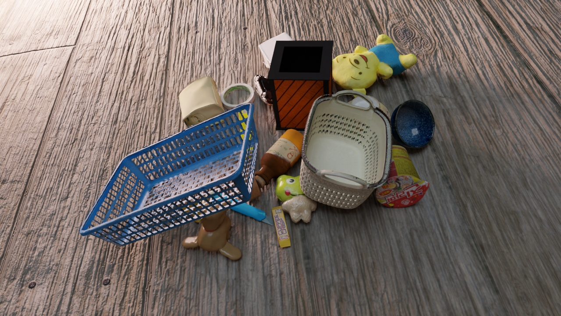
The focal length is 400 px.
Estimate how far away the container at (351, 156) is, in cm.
86.1
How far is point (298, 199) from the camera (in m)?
0.858
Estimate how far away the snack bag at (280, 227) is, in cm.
85.8
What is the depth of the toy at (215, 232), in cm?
83.1
